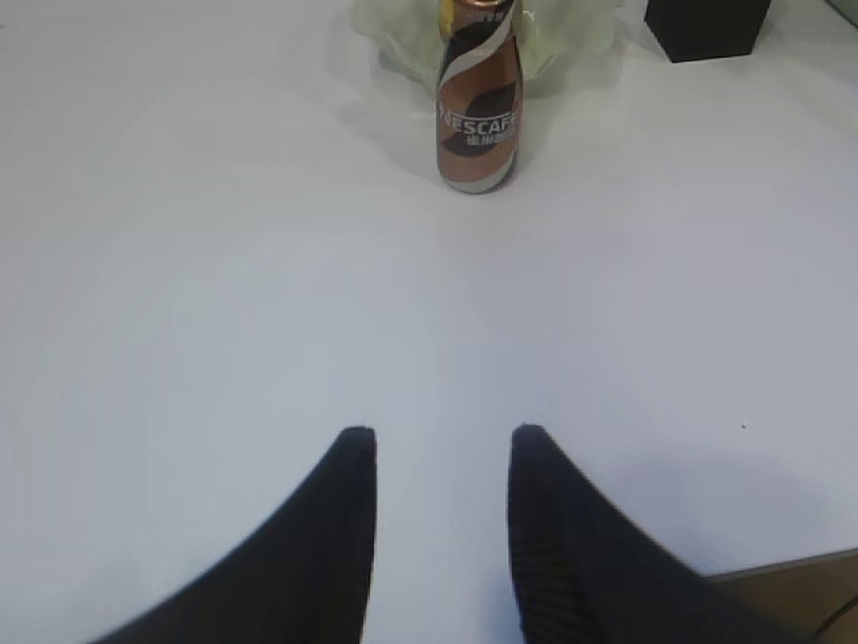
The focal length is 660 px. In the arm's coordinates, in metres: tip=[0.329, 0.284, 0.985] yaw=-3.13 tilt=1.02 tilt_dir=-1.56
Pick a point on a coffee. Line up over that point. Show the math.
Coffee: at (477, 102)
Going straight down, the gripper lands: below the image
Error right in the image ≈ 0.025 m
Error up in the image ≈ 0.299 m
Image right, in the arm's axes = (cos(yaw), sin(yaw)) = (cos(-3.13), sin(-3.13)) = (-1.000, -0.012)
Image up, in the arm's axes = (-sin(yaw), cos(yaw)) = (0.012, -1.000)
Move = error right · image right + error up · image up = 0.025 · (-1.000, -0.012) + 0.299 · (0.012, -1.000) = (-0.021, -0.299) m
Goal = tip + move = (0.329, 0.284) + (-0.021, -0.299) = (0.308, -0.015) m
Distance to move = √((-0.021)² + (-0.299)²) = 0.300 m
Lined up before the move (within 0.02 m)? 0.300 ≥ 0.02, so no
